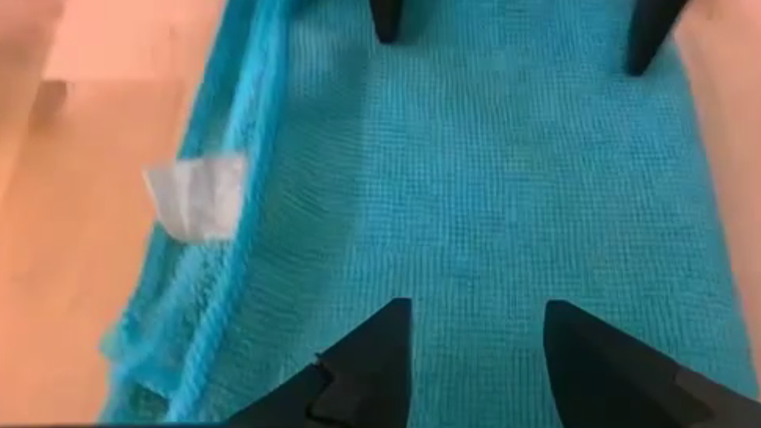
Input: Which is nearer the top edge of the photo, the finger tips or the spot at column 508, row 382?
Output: The finger tips.
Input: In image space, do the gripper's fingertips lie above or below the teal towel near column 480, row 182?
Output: Below.
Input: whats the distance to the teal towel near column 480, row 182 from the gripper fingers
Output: 4.4 cm.
